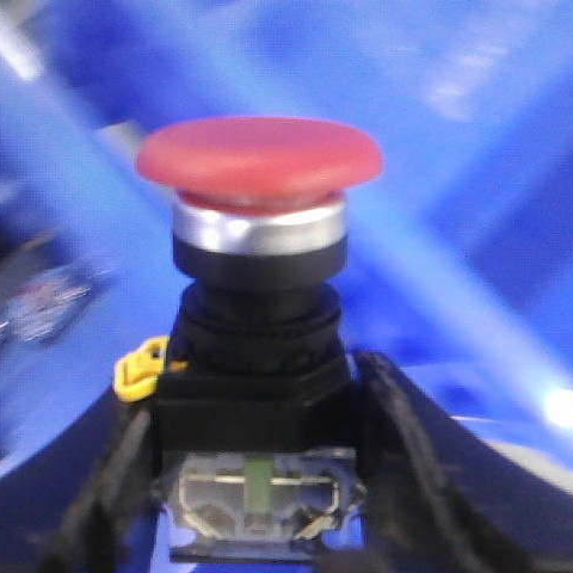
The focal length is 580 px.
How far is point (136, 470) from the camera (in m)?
0.09
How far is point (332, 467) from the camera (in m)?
0.10
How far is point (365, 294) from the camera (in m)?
0.19
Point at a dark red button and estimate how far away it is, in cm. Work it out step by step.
Pixel: (260, 164)
Edges: (136, 164), (381, 164)
Size in the image = 381 - 136 = 245 px
True size ~ 4.0 cm
Depth = focal length * true size / size in the image = 580 * 4.0 / 245 = 9.5 cm
